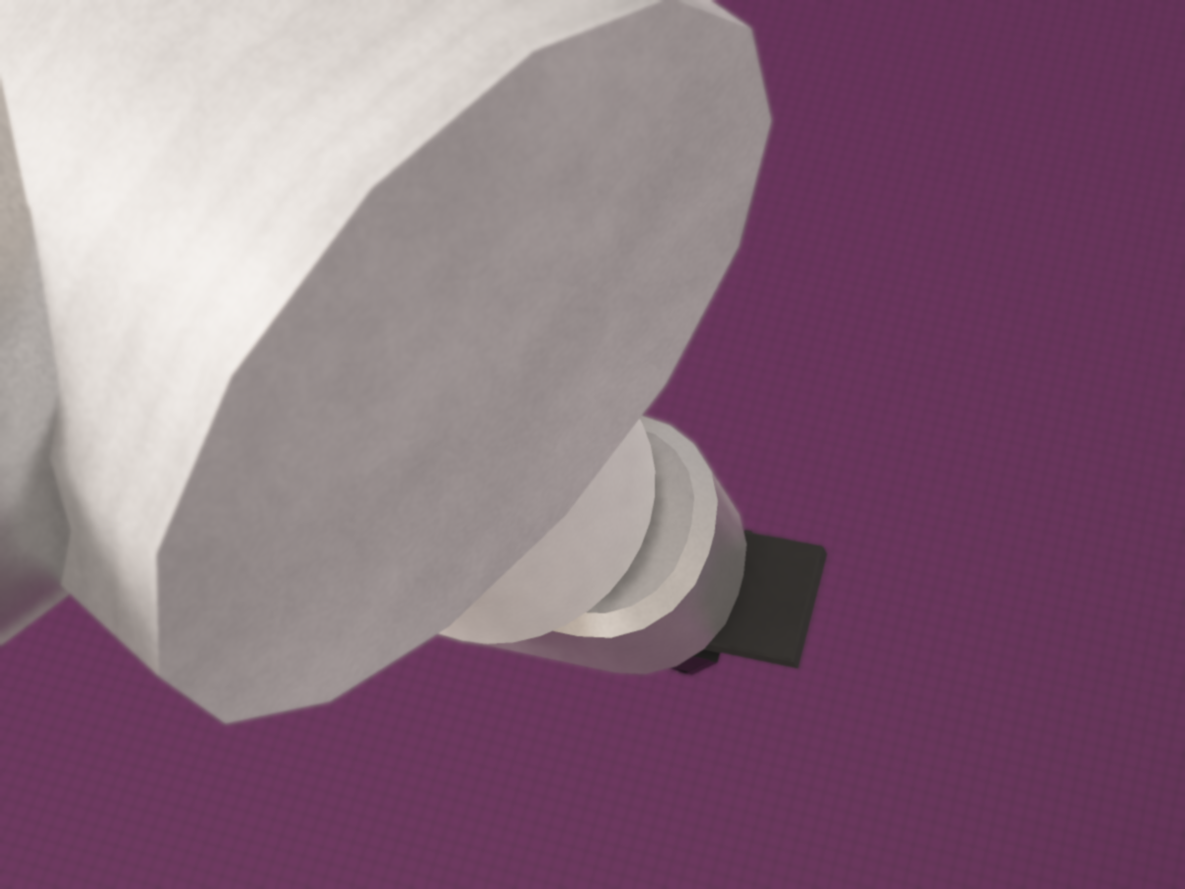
How far off is the spot at pixel column 578, row 126 from whoever took this picture? (Unit: metres) Return JSON.
Answer: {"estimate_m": 0.247}
Can you measure the spot at pixel column 441, row 27 to the spot at pixel column 84, row 352? (Unit: metres) Return JSON.
Answer: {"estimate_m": 0.049}
closest to cam between the spot at pixel column 100, row 255 and the spot at pixel column 669, row 614? Return JSON.
Answer: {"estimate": "spot at pixel column 100, row 255"}
How much distance separates the camera from the spot at pixel column 305, row 98? (Unit: metres) Return JSON.
Answer: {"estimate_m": 0.227}
What distance separates the spot at pixel column 289, row 607 from the spot at pixel column 305, row 98? (Unit: metres) Return JSON.
Answer: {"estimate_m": 0.066}
Does the gap between the lens and the spot at pixel column 441, row 27 exceed 0.093m? Return JSON.
Answer: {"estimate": true}
